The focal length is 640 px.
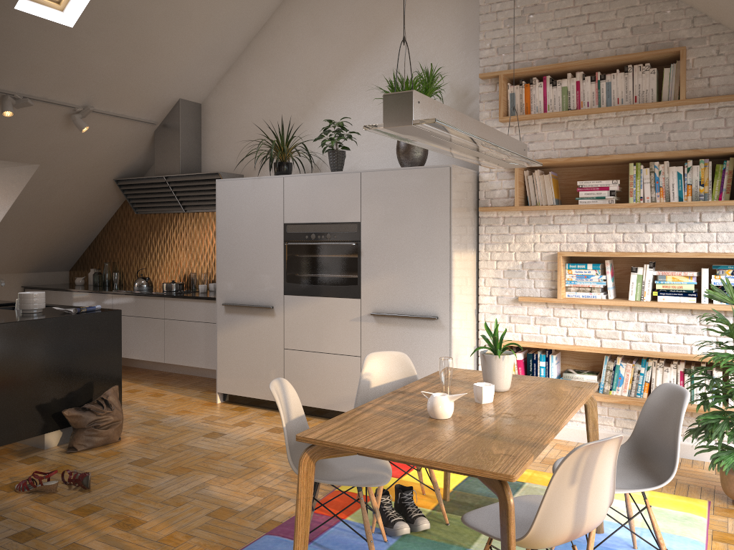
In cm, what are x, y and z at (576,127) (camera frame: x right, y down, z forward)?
(152, -87, 460)

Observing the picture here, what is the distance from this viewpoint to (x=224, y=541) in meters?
3.07

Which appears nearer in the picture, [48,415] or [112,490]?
[112,490]

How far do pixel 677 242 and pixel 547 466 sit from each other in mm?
1731

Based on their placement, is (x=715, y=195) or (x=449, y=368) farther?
(x=715, y=195)

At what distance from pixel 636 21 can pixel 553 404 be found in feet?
9.83

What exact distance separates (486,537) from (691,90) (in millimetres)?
3139

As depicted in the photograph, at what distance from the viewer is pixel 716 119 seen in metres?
4.16

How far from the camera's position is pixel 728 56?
13.5 ft

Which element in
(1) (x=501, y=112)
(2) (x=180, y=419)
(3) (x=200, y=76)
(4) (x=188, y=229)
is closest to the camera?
(1) (x=501, y=112)

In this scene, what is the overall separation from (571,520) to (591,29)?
3616 millimetres

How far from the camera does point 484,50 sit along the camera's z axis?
4932 mm

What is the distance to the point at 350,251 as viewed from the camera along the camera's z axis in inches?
196

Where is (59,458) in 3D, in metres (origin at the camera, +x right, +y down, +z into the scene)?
(-2.05, 1.40, 4.23)

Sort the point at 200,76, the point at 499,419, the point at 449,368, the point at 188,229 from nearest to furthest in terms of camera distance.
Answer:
the point at 499,419 → the point at 449,368 → the point at 200,76 → the point at 188,229

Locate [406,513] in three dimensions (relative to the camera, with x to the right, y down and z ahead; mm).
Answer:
(197, 1342, 3205)

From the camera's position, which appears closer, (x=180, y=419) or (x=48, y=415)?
(x=48, y=415)

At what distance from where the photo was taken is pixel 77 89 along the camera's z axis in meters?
5.65

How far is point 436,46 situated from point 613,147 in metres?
1.82

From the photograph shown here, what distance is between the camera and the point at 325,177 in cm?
508

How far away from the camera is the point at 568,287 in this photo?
4.70 meters

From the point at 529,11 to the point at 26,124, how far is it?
438 cm

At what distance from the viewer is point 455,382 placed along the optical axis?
3110 mm
